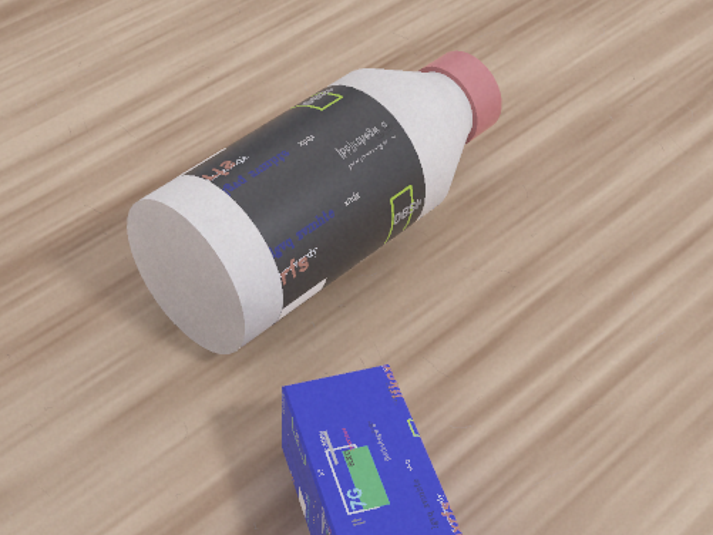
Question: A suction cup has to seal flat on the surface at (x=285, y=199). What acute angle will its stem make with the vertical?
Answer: 32 deg

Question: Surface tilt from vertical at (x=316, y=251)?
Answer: 18 deg

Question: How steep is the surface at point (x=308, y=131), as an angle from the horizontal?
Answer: 0 deg

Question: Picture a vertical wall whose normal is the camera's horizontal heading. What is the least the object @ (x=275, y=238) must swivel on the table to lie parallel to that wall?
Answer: 47 deg

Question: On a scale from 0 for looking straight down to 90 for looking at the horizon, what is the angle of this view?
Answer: 45 deg

